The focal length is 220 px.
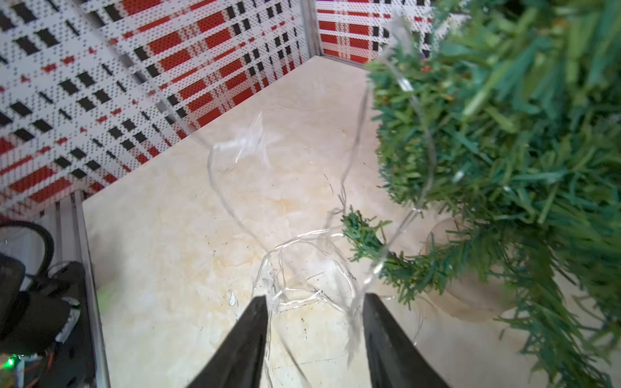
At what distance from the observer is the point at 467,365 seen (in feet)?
0.712

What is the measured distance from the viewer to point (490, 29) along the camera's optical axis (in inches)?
2.59

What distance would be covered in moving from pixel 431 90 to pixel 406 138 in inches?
0.74

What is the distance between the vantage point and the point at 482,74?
6.6cm

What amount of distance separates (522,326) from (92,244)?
0.585 meters

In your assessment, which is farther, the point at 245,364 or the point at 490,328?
the point at 490,328

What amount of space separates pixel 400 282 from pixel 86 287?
46.5 cm

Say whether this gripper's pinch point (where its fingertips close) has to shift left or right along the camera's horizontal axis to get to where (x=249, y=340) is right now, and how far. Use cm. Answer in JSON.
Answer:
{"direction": "left", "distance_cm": 2.3}

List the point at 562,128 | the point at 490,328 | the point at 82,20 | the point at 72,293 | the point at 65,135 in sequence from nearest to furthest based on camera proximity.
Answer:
the point at 562,128 < the point at 490,328 < the point at 72,293 < the point at 82,20 < the point at 65,135

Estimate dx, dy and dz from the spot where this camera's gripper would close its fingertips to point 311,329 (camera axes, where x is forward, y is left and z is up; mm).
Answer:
(163, 2, -103)

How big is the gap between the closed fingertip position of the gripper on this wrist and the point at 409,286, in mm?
80

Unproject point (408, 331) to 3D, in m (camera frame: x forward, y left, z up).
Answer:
(0.241, -0.106, -0.146)

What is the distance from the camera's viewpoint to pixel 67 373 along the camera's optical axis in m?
0.266

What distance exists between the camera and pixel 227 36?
1.841 ft

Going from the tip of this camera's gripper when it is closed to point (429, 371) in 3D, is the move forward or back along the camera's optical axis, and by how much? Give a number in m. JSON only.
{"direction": "back", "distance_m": 0.035}

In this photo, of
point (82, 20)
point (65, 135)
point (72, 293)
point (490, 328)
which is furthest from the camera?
point (65, 135)

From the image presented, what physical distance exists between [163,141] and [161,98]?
0.337 ft

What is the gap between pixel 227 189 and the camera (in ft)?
1.362

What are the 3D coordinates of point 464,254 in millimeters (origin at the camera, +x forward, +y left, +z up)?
(132, -93, -36)

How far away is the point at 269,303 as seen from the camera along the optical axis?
28.3 centimetres

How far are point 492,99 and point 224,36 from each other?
2.157 feet

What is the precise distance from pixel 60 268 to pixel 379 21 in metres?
0.817

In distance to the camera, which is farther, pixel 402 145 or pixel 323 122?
pixel 323 122

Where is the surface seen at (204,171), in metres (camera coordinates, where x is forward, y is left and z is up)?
(0.459, 0.227, 0.037)

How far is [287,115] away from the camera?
527 mm

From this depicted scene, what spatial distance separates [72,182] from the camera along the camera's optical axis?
487 millimetres

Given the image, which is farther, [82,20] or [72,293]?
[82,20]
